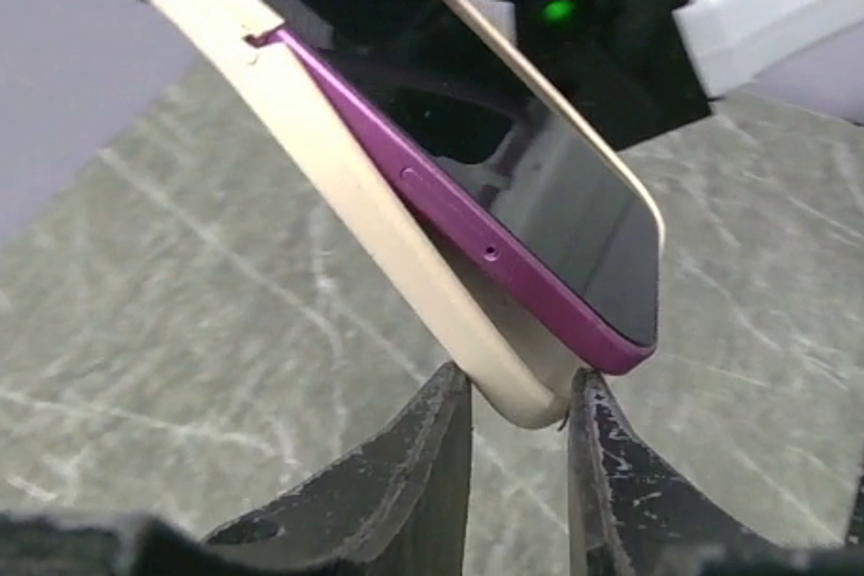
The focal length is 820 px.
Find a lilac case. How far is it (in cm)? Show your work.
Pixel: (425, 187)
Edges: (330, 103), (633, 368)
Size in pixels = sqrt((633 - 330)**2 + (368 - 103)**2) = 403 px
Physical size ~ 6.6 cm
Depth = focal length * physical size / size in pixels = 820 * 6.6 / 403 = 13.4 cm
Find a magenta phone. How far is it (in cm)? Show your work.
Pixel: (498, 172)
Edges: (382, 44), (655, 336)
Size in pixels = sqrt((655 - 382)**2 + (336 - 44)**2) = 400 px
Physical size ~ 7.0 cm
Depth = focal length * physical size / size in pixels = 820 * 7.0 / 400 = 14.3 cm
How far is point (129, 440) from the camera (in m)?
0.577
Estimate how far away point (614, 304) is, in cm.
14.1
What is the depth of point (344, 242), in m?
0.684
